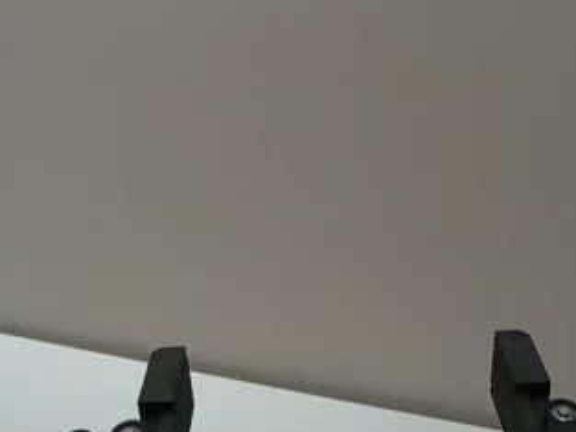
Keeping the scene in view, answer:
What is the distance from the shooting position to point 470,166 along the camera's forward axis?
1.206 feet

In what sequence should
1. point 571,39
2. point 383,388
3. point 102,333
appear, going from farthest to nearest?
point 102,333 → point 383,388 → point 571,39

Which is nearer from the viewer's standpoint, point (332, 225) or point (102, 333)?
point (332, 225)

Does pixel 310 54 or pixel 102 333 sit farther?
pixel 102 333

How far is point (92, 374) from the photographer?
466 mm

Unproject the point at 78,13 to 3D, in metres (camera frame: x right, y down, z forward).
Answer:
(-0.115, -0.112, 0.398)

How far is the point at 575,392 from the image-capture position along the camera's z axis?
0.412 meters

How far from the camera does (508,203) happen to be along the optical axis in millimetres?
371

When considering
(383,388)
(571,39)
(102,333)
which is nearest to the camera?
(571,39)

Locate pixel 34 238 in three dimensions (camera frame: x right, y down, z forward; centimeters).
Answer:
(-16.5, 1.4, 48.0)

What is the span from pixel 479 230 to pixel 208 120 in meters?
0.160

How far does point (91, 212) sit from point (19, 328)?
4.93 inches

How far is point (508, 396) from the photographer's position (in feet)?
0.509

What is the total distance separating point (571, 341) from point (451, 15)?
0.632ft

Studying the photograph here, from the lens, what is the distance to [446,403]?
1.455 feet

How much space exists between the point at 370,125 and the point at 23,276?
26.8cm

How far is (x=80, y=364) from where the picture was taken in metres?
0.472

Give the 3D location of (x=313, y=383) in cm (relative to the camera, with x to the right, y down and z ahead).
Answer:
(1.7, 10.6, 46.7)

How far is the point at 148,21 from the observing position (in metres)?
0.387

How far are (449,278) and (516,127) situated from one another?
3.81 inches

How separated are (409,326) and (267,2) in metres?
0.201

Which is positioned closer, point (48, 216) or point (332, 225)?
point (332, 225)

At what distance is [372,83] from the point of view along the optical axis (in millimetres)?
364
